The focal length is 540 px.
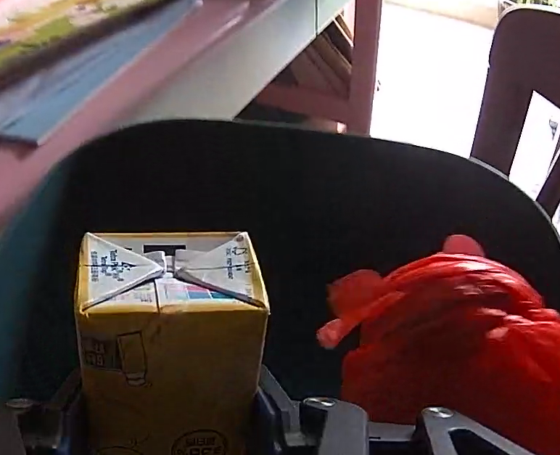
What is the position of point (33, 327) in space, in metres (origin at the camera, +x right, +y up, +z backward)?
(-0.101, -0.042, -0.208)

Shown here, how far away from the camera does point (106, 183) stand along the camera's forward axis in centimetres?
24.4

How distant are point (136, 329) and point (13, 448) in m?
0.037

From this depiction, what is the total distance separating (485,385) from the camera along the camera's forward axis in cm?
12.4

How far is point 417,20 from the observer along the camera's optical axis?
7.993 feet

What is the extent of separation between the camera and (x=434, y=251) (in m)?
0.269

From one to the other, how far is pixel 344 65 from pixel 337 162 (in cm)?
101.6

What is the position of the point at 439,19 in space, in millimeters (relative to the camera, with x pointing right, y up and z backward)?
(816, 1003, -2474)

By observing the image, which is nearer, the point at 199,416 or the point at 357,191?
the point at 199,416

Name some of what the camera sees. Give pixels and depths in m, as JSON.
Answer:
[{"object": "bag", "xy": [466, 336], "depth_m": 0.130}, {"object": "dark bin", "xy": [320, 169], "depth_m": 0.263}, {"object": "yellow drink carton", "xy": [171, 336], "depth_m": 0.108}]

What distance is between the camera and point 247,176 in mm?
265

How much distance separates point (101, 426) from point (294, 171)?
17.3 cm

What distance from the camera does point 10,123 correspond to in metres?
0.237

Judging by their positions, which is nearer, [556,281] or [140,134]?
[556,281]

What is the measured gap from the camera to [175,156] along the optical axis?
0.255 m

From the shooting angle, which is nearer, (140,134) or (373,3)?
(140,134)

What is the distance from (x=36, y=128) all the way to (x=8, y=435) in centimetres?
19.4

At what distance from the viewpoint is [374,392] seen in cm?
14.3
